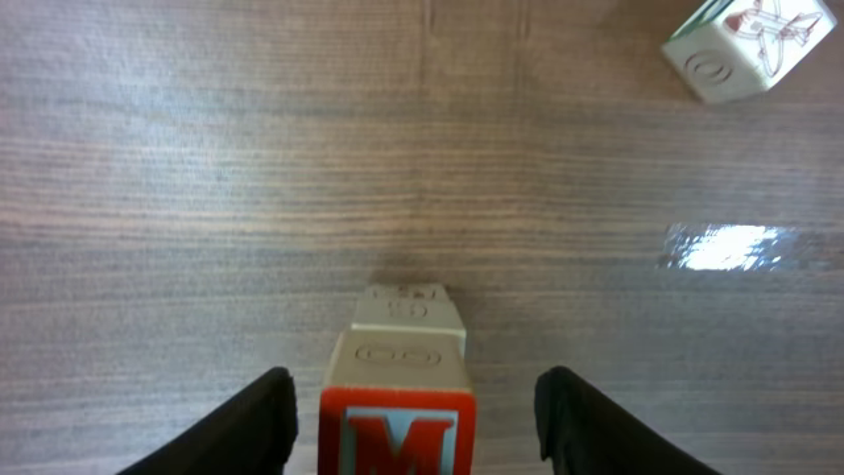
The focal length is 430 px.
Q: The narrow pale wooden-cube tower is where the white cube at column 745, row 38 needs to go. Does it have to move closer to the camera or farther from the camera?
A: closer
Q: Pretend the robot grabs the narrow pale wooden-cube tower and brings it to the white cube at column 745, row 38. Does the gripper carry it left or right in the frame?
A: right
Q: Which direction in the image, down or up, should the narrow pale wooden-cube tower be moved toward the white cube at column 745, row 38?
A: up
